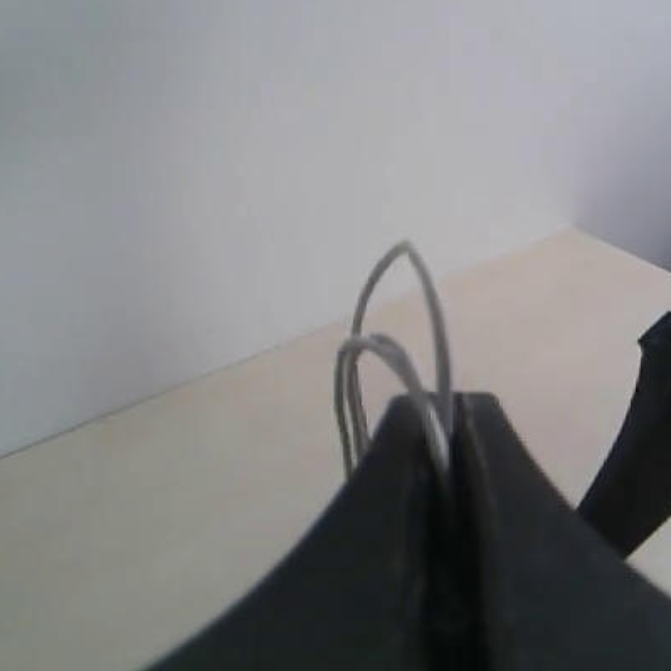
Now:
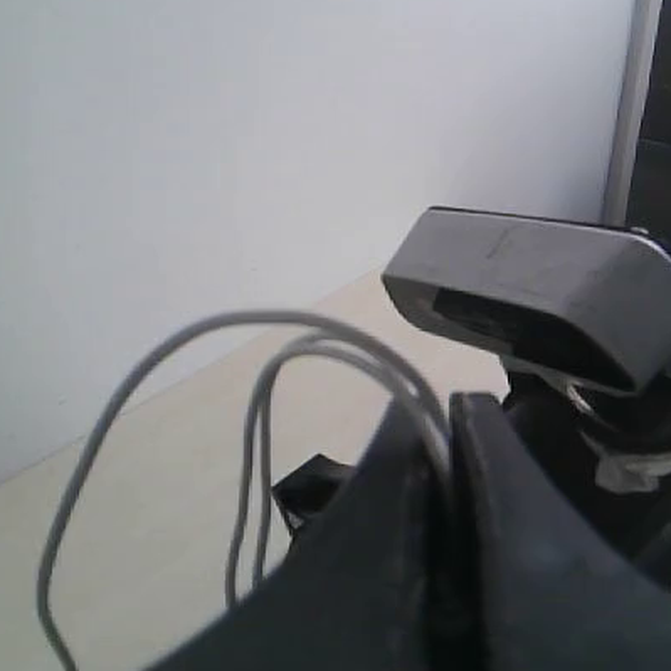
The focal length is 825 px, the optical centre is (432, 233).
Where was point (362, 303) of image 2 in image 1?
[485, 287]
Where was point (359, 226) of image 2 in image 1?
[491, 212]
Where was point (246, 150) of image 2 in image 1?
[398, 124]
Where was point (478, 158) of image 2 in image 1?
[614, 163]
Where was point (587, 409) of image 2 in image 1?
moved
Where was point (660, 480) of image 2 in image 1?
moved
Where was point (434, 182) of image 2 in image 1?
[568, 180]
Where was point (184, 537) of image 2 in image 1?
[305, 471]
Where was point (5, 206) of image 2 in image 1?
[188, 146]
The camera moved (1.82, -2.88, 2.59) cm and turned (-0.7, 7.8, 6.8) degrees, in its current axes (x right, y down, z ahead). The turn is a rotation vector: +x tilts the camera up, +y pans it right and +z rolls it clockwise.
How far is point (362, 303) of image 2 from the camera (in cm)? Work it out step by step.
Match in image 1: (485, 287)
Lens distortion: small
Without the rotation = (485, 287) rotated by (0.7, -7.8, -6.8) degrees = (378, 277)
Disparity in y = 277 - 303 = -26 px
Pixels from centre = 277 - 233 = 44 px
Depth = (focal length × move down - pixels from centre × move ahead) / disparity = (825 × (-2.88) - 44 × 2.59) / (-26) = (-2376 - 113.96) / (-26) = -2489.96 / (-26) = 95.8 cm
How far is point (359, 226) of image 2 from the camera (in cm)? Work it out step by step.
Match in image 1: (491, 212)
Lens distortion: small
Without the rotation = (491, 212) rotated by (0.7, -7.8, -6.8) degrees = (375, 202)
Disparity in y = 202 - 226 = -24 px
Pixels from centre = 202 - 233 = -31 px
Depth = (focal length × move down - pixels from centre × move ahead) / disparity = (825 × (-2.88) - (-31) × 2.59) / (-24) = (-2376 - (-80.29)) / (-24) = -2295.71 / (-24) = 95.7 cm
